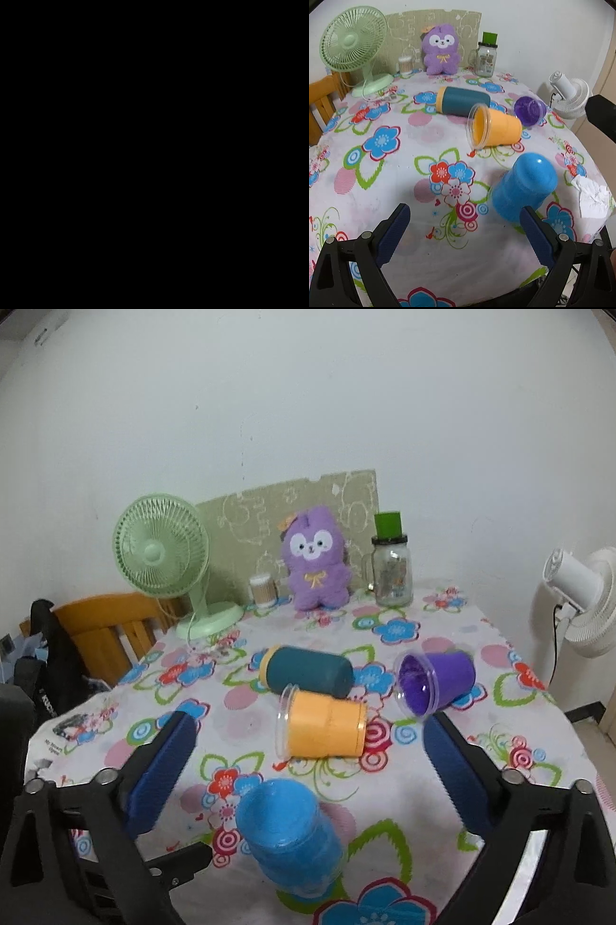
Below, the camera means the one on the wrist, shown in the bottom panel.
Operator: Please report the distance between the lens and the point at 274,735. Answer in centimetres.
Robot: 31.4 cm.
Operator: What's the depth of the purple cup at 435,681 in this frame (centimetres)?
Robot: Estimated at 26.0 cm.
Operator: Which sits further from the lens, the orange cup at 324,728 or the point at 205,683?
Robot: The point at 205,683 sits farther back.
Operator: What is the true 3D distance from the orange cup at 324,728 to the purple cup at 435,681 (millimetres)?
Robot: Looks like 117 mm.
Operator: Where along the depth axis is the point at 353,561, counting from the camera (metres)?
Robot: About 0.688 m from the camera.
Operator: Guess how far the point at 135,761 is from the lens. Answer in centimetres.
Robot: 7.3 cm from the camera.
